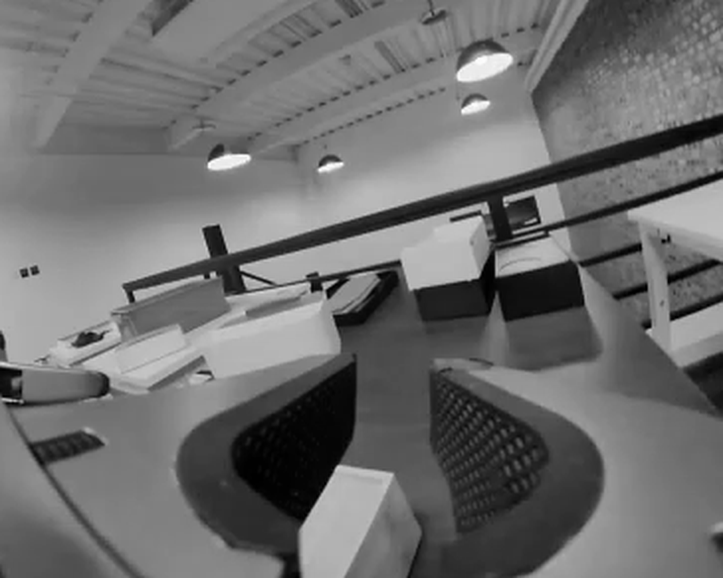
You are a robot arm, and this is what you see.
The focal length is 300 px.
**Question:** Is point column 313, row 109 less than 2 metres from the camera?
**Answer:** no

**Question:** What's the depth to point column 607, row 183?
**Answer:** around 3.04 metres

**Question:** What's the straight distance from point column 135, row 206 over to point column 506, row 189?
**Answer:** around 4.66 metres

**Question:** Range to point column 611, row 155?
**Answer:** around 0.80 metres

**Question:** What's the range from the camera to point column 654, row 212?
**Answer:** around 0.64 metres

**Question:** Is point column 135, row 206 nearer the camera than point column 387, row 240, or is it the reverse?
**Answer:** point column 135, row 206

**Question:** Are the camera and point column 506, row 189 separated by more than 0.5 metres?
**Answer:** yes

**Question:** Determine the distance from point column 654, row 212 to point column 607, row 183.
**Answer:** around 3.55 metres

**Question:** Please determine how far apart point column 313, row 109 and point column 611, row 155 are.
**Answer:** around 5.11 metres

